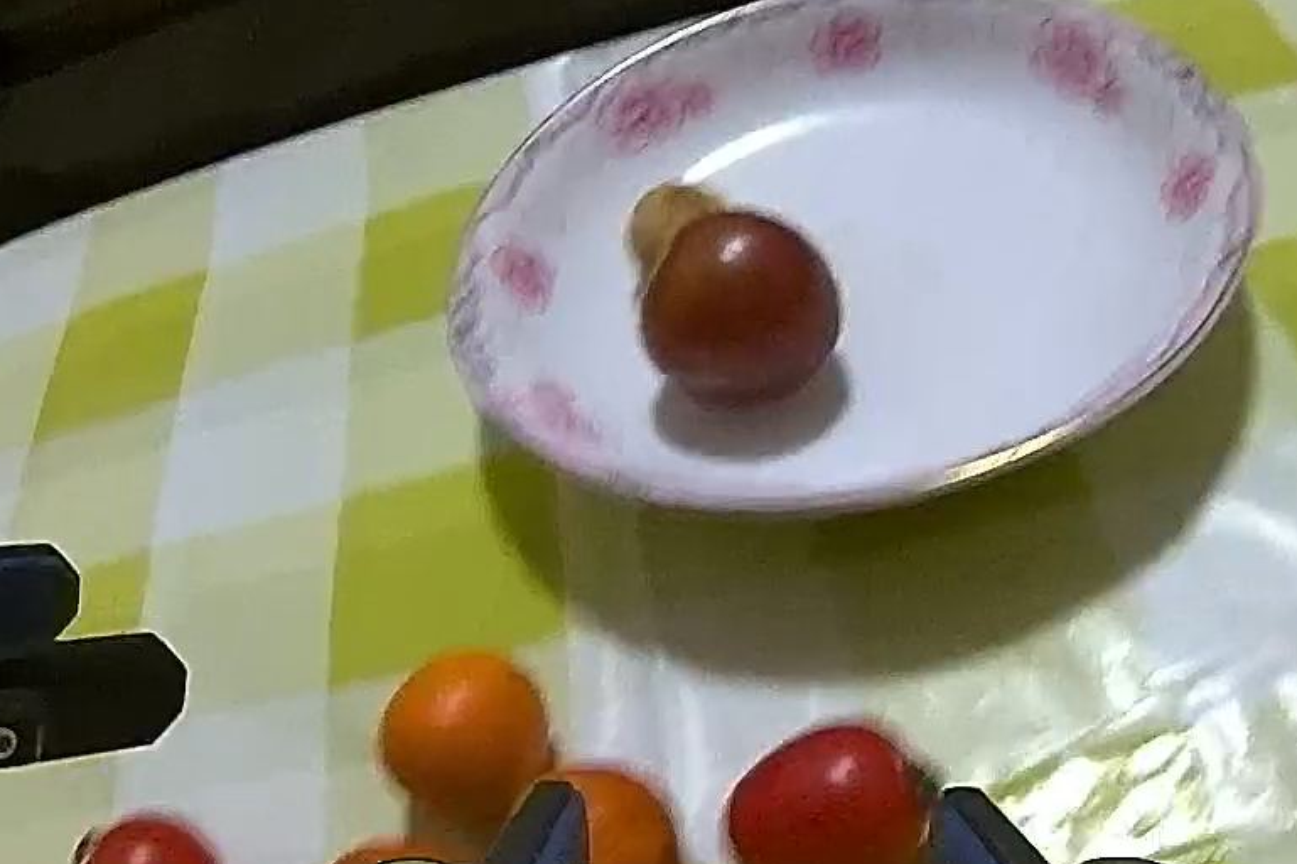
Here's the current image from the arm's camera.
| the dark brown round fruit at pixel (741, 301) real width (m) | 0.040 |
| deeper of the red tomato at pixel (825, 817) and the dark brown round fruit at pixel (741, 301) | dark brown round fruit |
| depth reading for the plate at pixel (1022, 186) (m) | 0.295 |
